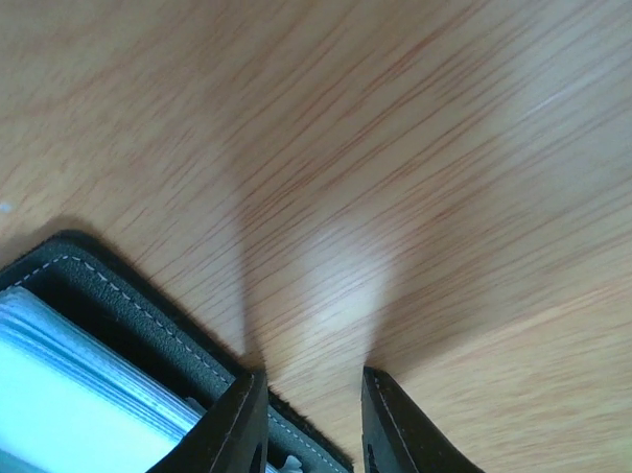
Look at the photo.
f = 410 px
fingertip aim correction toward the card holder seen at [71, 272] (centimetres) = left by 4.6, up by 3.5
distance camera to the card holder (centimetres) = 7.6
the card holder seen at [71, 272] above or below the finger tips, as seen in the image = above
